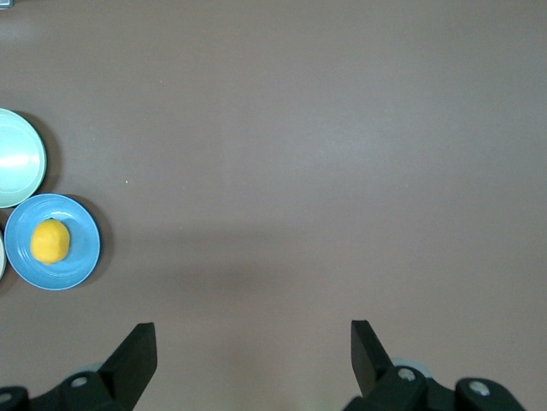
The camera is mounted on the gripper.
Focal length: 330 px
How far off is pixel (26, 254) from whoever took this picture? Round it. 68cm
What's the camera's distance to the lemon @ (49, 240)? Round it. 63cm
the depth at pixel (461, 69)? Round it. 62cm
